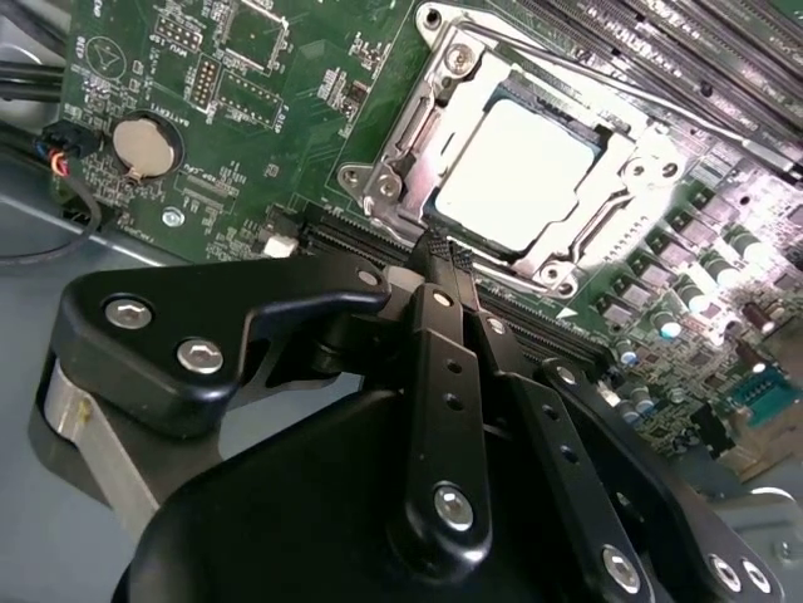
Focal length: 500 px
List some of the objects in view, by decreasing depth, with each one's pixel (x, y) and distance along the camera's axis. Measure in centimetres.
1. cylindrical capacitor: [625, 410]; 22.7 cm
2. cylindrical capacitor: [641, 398]; 22.2 cm
3. cylindrical capacitor: [744, 351]; 20.7 cm
4. cylindrical capacitor: [626, 354]; 20.6 cm
5. cylindrical capacitor: [668, 327]; 19.7 cm
6. cylindrical capacitor: [752, 312]; 19.6 cm
7. cylindrical capacitor: [695, 300]; 18.9 cm
8. cylindrical capacitor: [723, 273]; 18.2 cm
9. cylindrical capacitor: [745, 244]; 17.7 cm
10. green motherboard: [265, 102]; 16.1 cm
11. black cable connector: [78, 141]; 16.1 cm

